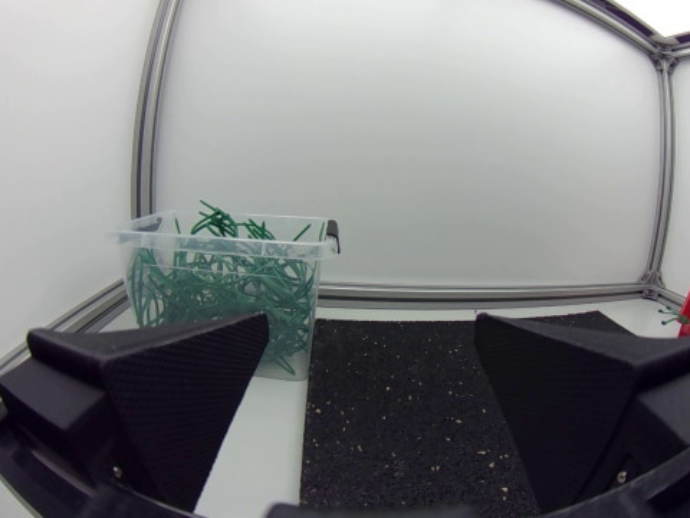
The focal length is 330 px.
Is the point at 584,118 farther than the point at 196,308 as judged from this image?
Yes

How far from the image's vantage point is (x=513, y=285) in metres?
0.661

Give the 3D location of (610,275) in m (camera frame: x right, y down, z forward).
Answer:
(0.723, 0.061, 0.678)

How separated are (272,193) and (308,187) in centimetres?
7.0

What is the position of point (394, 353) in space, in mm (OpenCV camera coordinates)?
(66, 130, 432)

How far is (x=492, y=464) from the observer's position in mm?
230

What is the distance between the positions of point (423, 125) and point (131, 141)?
1.893 feet

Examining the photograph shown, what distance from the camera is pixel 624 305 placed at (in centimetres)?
61.7

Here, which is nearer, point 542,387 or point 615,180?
point 542,387

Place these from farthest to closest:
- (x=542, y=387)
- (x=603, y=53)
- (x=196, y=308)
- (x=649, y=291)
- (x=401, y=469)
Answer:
(x=649, y=291) → (x=603, y=53) → (x=196, y=308) → (x=401, y=469) → (x=542, y=387)

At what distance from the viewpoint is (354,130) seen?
572 mm

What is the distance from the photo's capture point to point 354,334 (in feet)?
1.572

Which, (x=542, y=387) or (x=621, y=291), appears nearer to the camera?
(x=542, y=387)

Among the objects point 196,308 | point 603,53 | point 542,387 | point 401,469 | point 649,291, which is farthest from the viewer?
point 649,291

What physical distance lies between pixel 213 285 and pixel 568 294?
0.735 meters

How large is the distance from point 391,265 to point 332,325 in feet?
0.664

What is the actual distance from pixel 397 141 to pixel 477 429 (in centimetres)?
49.9

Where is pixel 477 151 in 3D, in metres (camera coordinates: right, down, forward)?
(0.265, -0.213, 0.588)

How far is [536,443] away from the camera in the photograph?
63 mm

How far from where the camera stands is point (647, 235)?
2.142 ft

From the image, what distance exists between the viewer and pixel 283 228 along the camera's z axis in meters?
0.483

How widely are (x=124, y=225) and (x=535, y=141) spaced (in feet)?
2.521

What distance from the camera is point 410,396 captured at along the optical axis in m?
0.340
